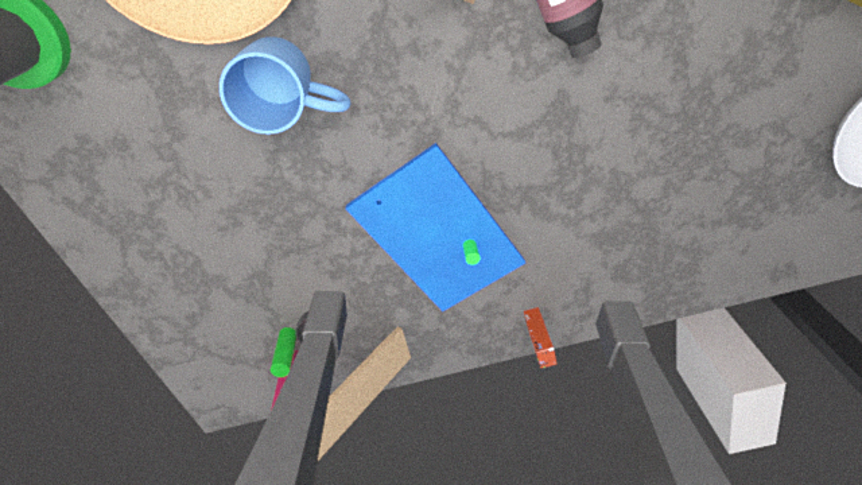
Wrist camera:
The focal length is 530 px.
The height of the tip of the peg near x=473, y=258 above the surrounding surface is 1.2 in.
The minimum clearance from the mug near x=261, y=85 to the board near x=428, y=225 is 4.0 in.
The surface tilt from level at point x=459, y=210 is 0 degrees.
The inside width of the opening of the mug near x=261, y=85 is 2.6 in.
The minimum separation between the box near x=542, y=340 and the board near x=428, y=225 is 3.0 in.
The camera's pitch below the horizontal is 56 degrees.
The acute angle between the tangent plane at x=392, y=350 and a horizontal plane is 49 degrees.
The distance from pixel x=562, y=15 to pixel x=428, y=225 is 10.6 in.
